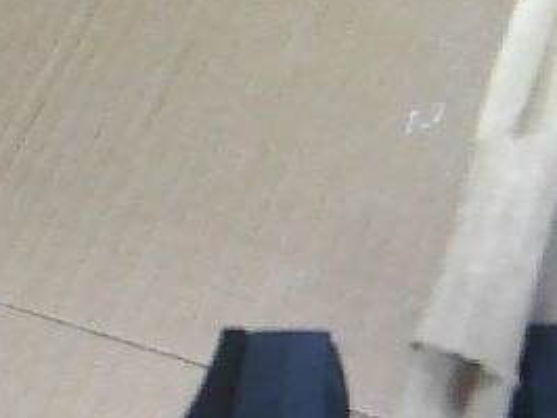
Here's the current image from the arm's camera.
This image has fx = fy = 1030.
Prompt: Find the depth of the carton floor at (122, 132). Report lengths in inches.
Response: Looks like 13.8 in.

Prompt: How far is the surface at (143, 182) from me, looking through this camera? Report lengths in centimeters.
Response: About 33.9 cm from the camera.

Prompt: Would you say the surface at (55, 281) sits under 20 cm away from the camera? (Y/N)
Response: N

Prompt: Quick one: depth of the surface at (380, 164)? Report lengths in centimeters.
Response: 31.6 cm, roughly.

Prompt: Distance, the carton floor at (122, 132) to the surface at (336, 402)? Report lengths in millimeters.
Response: approx 260 mm

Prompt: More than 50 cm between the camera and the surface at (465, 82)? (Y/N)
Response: N

